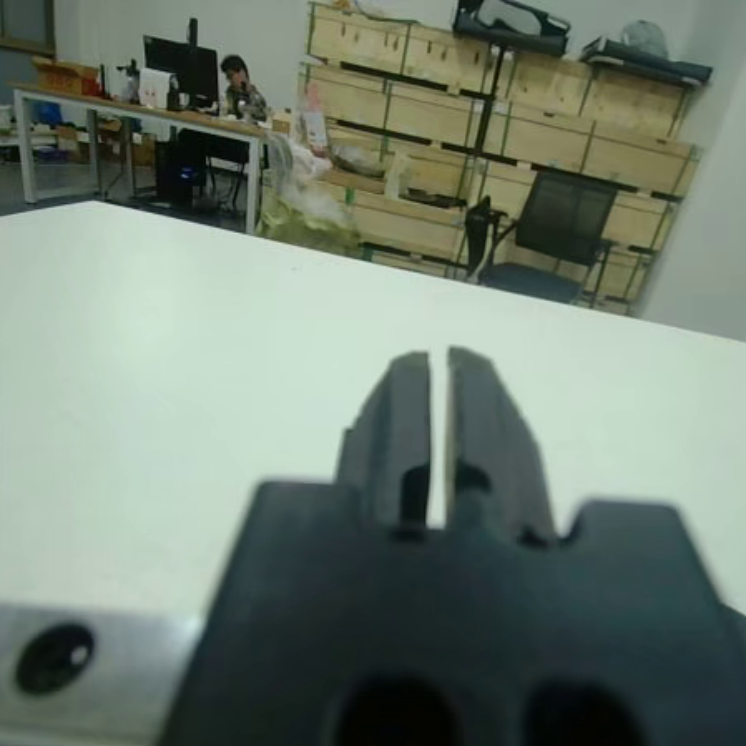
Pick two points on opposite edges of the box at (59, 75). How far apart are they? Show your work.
Actual size ≈ 41.4 cm
Opposite edges: (36, 71), (98, 83)
Size in the image = √((98 − 36)² + (83 − 71)²) = 63 px
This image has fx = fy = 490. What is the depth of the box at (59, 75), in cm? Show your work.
Distance from the camera = focal length × actual size ÷ size in the image = 490 × 41.4 ÷ 63 = 322.0 cm
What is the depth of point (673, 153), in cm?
256.1
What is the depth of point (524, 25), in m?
2.724
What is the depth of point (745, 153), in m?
2.281
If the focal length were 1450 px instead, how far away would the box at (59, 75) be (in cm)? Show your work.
Distance from the camera = focal length × actual size ÷ size in the image = 1450 × 41.4 ÷ 63 = 952.9 cm
